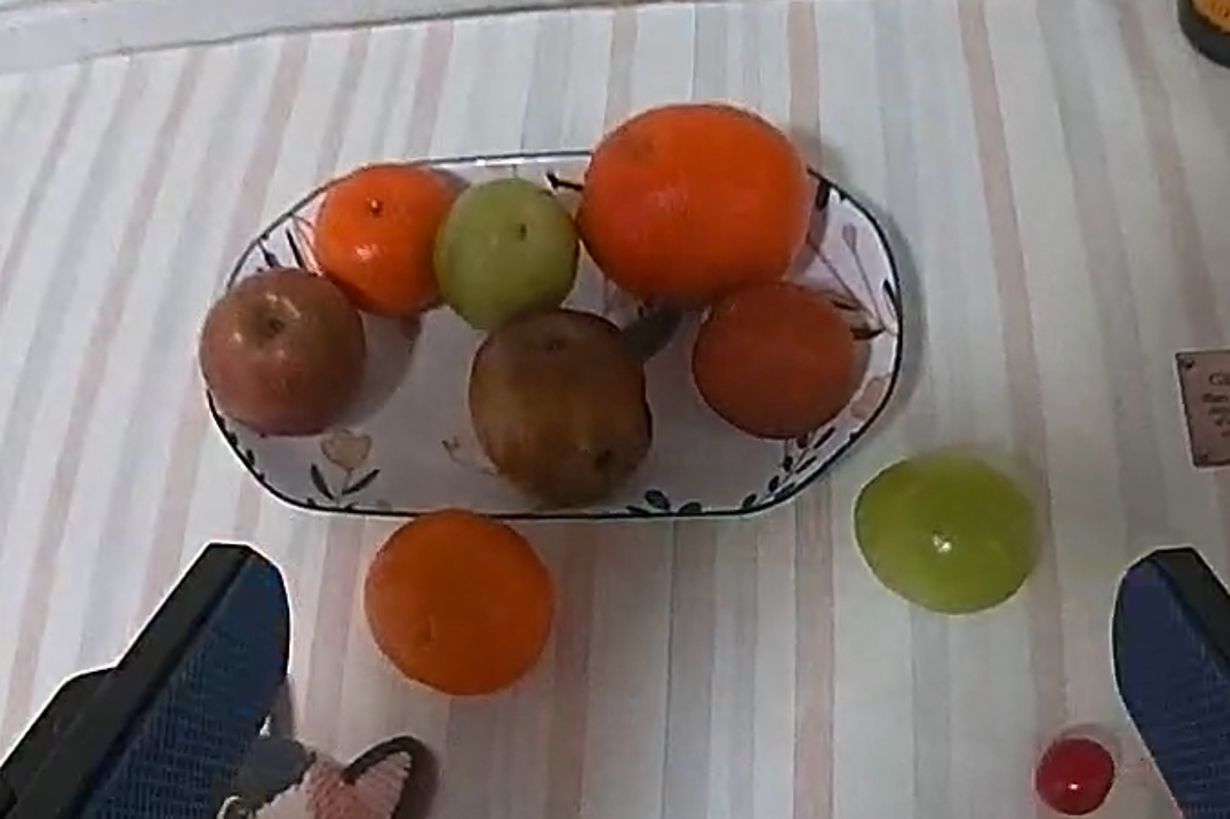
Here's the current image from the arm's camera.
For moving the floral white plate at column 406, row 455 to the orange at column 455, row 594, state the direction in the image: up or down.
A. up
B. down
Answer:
B
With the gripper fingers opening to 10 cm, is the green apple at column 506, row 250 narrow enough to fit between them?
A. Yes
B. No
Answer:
A
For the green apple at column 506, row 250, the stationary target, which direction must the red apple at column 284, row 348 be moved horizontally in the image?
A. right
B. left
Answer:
A
